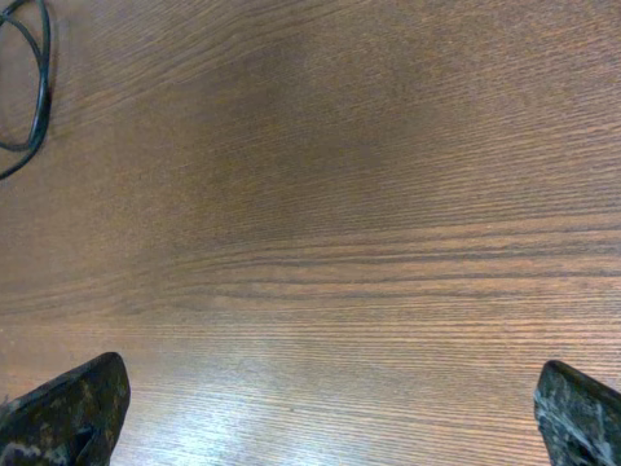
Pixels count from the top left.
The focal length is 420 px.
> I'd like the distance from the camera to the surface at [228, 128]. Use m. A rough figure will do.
approximately 0.29 m
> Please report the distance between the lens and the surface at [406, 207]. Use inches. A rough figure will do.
approximately 9 in
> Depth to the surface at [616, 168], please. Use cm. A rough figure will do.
approximately 17 cm
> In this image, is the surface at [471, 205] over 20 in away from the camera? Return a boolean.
false
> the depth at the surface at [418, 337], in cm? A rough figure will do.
approximately 22 cm
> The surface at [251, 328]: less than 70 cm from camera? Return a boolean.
true
